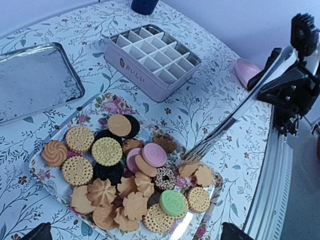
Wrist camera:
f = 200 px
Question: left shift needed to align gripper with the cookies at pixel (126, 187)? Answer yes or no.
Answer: yes

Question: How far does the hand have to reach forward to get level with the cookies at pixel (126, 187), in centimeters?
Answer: 16.5 cm

